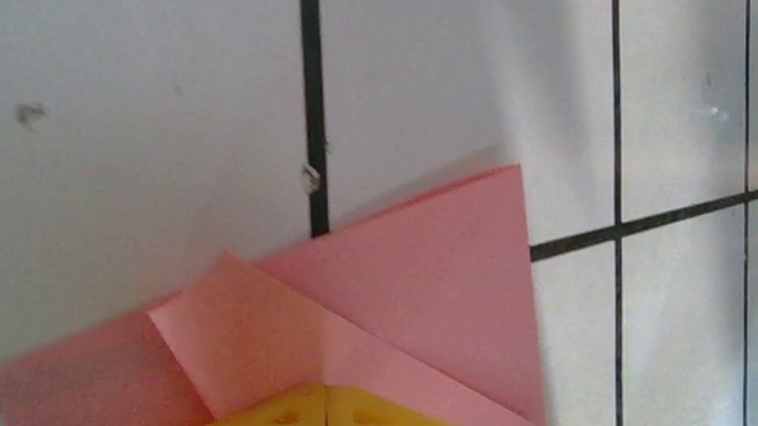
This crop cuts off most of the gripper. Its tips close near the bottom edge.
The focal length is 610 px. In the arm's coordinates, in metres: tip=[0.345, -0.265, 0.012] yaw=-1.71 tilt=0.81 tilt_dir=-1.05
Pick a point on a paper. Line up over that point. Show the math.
Paper: at (424, 284)
Spot straight below the gripper: (312, 411)
Gap right in the image ≈ 0.025 m
Gap up in the image ≈ 0.019 m
Image right, in the arm's axes = (cos(yaw), sin(yaw)) = (cos(-1.71), sin(-1.71)) = (-0.139, -0.990)
Image up, in the arm's axes = (-sin(yaw), cos(yaw)) = (0.990, -0.139)
Move = gap right × image right + gap up × image up = 0.025 × (-0.139, -0.990) + 0.019 × (0.990, -0.139) = (0.015, -0.027) m
Target = tip + move = (0.345, -0.265) + (0.015, -0.027) = (0.360, -0.292) m
Distance to move = √(0.015² + (-0.027)²) = 0.031 m
Lined up before the move (within 0.02 m)? 0.031 ≥ 0.02, so no
